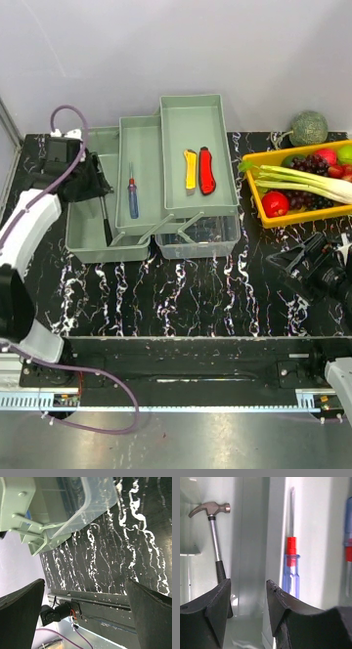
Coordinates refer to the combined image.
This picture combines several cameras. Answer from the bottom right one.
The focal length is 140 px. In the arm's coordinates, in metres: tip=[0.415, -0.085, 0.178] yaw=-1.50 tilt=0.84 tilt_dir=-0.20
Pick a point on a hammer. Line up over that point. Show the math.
Hammer: pixel (214, 530)
Where the gripper would land: (226, 568)
Offset right in the picture ≈ -0.026 m
Offset up in the picture ≈ 0.079 m
Picture right, in the arm's axes = (cos(yaw), sin(yaw)) = (cos(-1.50), sin(-1.50)) = (0.071, -0.997)
Picture up, in the arm's axes = (-sin(yaw), cos(yaw)) = (0.997, 0.071)
Move = offset right × picture right + offset up × picture up = -0.026 × (0.071, -0.997) + 0.079 × (0.997, 0.071) = (0.077, 0.032) m
Goal = tip + move = (0.415, -0.085) + (0.077, 0.032) = (0.492, -0.053) m
Distance to move = √(0.077² + 0.032²) = 0.083 m
Lined up to begin with (within 0.02 m)? 0.083 ≥ 0.02, so no
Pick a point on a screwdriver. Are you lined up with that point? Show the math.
Screwdriver: pixel (291, 548)
Where the gripper would land: (226, 568)
Offset right in the picture ≈ 0.069 m
Offset up in the picture ≈ 0.039 m
Picture right, in the arm's axes = (cos(yaw), sin(yaw)) = (cos(-1.50), sin(-1.50)) = (0.071, -0.997)
Picture up, in the arm's axes = (-sin(yaw), cos(yaw)) = (0.997, 0.071)
Move = offset right × picture right + offset up × picture up = 0.069 × (0.071, -0.997) + 0.039 × (0.997, 0.071) = (0.044, -0.066) m
Goal = tip + move = (0.415, -0.085) + (0.044, -0.066) = (0.459, -0.151) m
Distance to move = √(0.044² + (-0.066)²) = 0.079 m
Lined up (within 0.02 m)? 0.079 ≥ 0.02, so no
